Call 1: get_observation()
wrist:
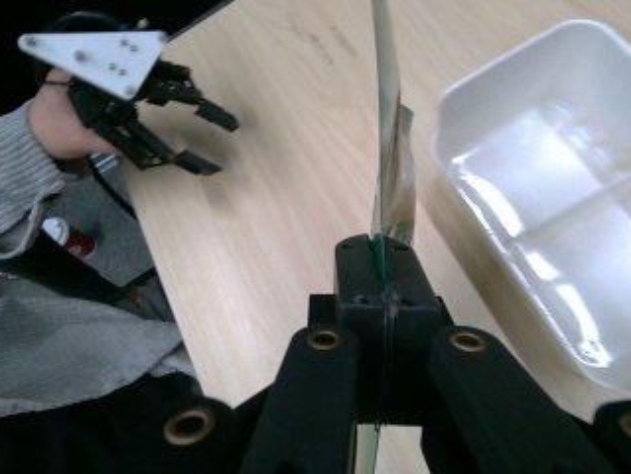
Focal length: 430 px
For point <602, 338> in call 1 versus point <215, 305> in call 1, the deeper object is point <215, 305> in call 1.
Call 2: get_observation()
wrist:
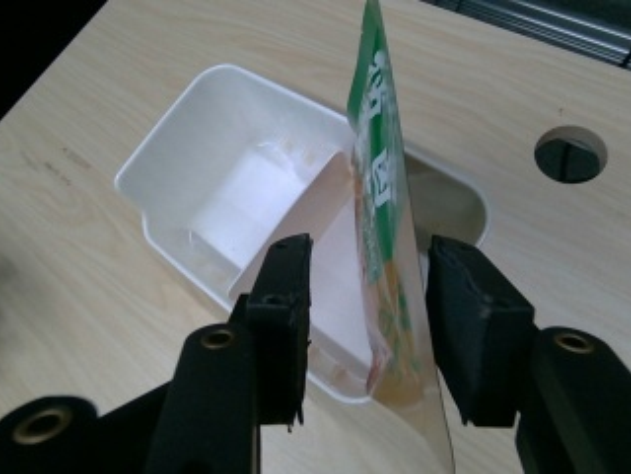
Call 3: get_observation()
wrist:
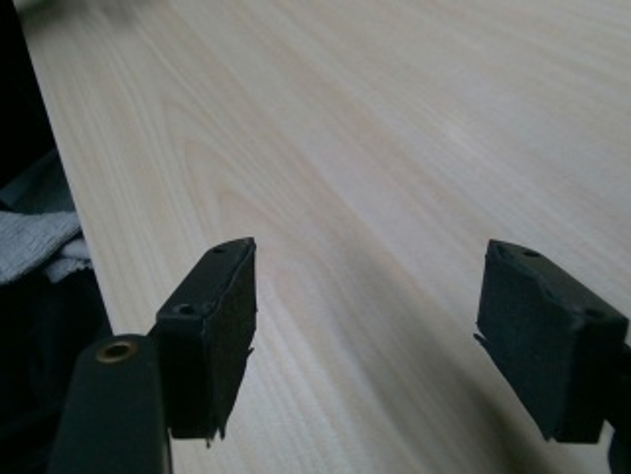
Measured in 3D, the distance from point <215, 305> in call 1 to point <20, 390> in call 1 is 21.2 cm.
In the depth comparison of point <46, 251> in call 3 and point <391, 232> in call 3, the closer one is point <391, 232> in call 3.
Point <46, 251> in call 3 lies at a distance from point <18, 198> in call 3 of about 137.4 cm.
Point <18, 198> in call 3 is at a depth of 141.0 cm.
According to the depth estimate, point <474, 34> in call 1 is 42.6 cm from the camera.
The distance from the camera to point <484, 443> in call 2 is 26.9 cm.
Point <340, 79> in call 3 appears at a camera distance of 18.9 cm.
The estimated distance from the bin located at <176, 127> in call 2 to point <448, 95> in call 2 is 22.2 cm.
